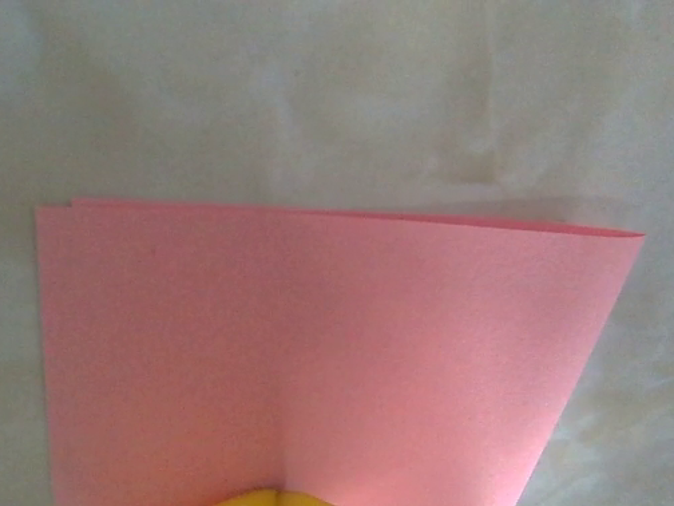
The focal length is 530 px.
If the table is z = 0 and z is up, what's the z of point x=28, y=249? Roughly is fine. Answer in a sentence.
It's 0 mm up.
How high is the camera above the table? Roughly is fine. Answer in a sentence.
The camera is at 62 mm.
